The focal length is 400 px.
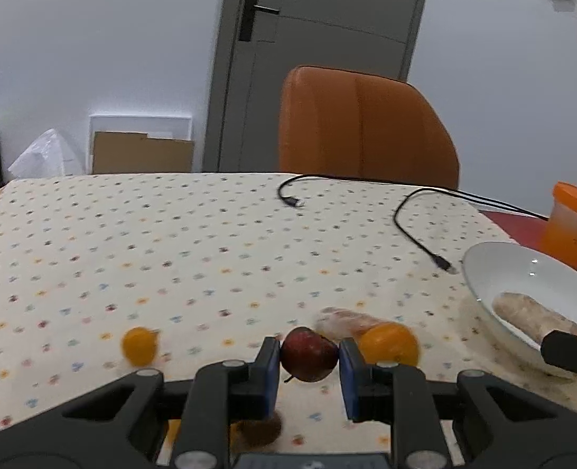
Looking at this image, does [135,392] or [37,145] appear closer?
[135,392]

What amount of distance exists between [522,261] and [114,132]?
1568 millimetres

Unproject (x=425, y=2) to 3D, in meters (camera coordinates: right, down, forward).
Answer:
(0.616, -1.095, 1.528)

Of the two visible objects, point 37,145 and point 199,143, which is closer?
point 37,145

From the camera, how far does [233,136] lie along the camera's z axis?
66.64 inches

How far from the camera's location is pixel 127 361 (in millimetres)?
234

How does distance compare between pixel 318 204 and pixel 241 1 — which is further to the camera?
pixel 241 1

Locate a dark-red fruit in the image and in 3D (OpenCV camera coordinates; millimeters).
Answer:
(309, 354), at (8, 44, 140)

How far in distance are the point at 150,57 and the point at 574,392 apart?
5.556 ft

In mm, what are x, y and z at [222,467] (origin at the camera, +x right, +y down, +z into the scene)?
(-12, 39, 58)

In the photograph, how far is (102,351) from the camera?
23.8 cm

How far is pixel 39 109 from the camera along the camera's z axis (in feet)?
4.630

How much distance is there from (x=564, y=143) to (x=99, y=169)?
1.725 metres

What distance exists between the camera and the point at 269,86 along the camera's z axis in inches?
63.91

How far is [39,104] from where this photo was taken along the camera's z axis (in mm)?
1402

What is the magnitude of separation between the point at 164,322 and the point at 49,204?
0.247 m

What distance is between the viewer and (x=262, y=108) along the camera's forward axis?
1662 millimetres

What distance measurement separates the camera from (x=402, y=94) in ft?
2.589
